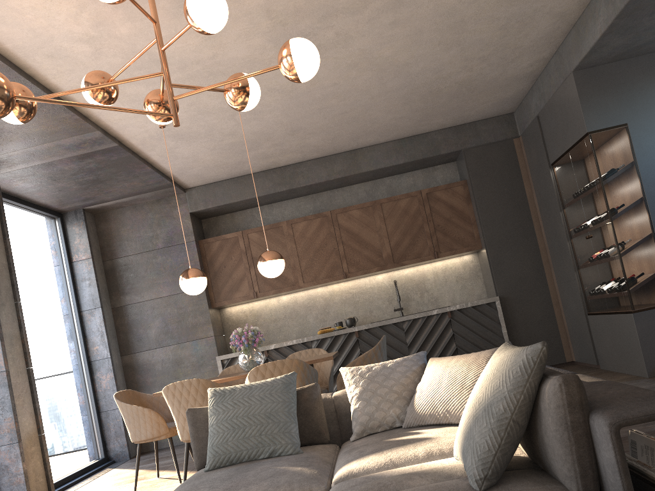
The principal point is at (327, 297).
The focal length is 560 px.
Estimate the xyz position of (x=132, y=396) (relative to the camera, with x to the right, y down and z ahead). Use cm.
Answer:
(-173, 88, 501)

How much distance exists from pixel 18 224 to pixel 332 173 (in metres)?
3.49

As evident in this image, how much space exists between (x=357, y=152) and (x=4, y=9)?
4309mm

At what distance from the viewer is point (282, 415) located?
2.99m

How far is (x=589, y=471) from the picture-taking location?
5.22 ft

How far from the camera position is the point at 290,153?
6477 mm

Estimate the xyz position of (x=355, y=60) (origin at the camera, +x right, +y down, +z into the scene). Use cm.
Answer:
(22, -192, 457)

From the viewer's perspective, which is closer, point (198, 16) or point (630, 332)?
point (198, 16)

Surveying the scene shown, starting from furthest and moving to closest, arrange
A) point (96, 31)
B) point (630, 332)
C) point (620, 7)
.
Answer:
point (630, 332) > point (620, 7) > point (96, 31)

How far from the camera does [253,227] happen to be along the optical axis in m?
7.38

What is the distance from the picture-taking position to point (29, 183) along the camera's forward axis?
556 centimetres

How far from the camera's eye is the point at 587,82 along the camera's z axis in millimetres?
4983

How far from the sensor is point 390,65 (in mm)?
4795

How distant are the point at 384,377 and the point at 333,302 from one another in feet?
13.7

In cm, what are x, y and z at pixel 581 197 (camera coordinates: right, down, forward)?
(243, -95, 540)

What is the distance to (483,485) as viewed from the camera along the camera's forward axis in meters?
1.72

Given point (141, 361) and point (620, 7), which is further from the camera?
point (141, 361)

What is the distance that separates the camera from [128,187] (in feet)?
20.7

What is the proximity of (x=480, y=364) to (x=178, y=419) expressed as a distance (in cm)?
232

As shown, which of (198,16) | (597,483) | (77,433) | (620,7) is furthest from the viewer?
(77,433)

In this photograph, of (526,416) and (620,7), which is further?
(620,7)

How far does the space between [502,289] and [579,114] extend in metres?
2.21

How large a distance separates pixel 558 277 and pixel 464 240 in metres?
1.15
